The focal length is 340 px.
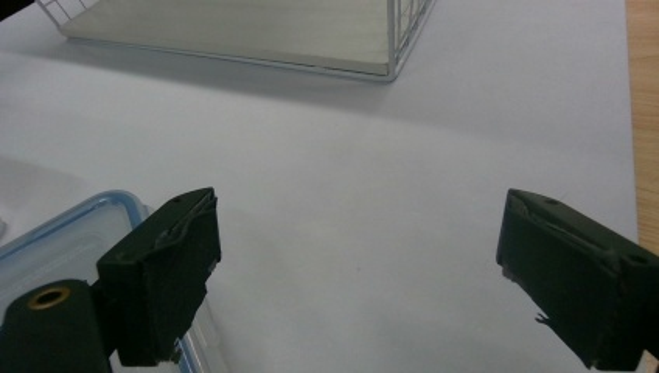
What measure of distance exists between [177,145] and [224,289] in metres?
0.125

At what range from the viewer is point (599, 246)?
0.064 m

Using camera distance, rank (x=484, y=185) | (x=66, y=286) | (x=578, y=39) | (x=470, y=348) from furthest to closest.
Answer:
(x=578, y=39)
(x=484, y=185)
(x=470, y=348)
(x=66, y=286)

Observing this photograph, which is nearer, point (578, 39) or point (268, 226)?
point (268, 226)

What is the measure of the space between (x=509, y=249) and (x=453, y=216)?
0.095 m

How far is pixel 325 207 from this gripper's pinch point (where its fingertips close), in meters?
0.083

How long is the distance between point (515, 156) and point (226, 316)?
181 millimetres

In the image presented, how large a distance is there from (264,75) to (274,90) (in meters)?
0.024

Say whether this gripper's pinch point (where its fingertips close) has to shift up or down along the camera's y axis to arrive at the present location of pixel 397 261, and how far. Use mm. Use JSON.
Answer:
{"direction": "down", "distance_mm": 31}

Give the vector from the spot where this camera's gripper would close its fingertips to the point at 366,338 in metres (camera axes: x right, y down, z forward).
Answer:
(0.008, 0.061, 0.037)

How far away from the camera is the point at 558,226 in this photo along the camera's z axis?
72 millimetres

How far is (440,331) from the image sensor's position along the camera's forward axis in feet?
0.481

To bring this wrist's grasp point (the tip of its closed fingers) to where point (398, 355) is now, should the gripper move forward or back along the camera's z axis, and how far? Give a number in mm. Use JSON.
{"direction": "forward", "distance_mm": 31}

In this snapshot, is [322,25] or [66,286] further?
[322,25]

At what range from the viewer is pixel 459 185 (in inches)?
7.44

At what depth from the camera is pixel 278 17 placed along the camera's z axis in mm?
309

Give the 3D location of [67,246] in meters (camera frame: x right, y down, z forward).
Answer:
(-0.112, 0.026, 0.143)

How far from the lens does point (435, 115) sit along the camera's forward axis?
0.223m

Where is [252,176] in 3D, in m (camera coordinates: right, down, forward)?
(-0.049, -0.006, 0.217)

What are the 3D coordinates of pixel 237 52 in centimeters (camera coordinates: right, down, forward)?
(-8.0, -11.7, 29.3)

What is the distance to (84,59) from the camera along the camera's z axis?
35.1 centimetres

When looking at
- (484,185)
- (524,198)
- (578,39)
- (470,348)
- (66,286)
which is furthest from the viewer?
(578,39)

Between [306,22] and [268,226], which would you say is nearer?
[268,226]

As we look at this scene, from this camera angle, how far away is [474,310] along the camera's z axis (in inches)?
5.89

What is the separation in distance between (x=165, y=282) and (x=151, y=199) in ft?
0.574

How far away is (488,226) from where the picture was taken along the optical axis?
17.2cm

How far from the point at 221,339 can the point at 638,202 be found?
0.217 meters
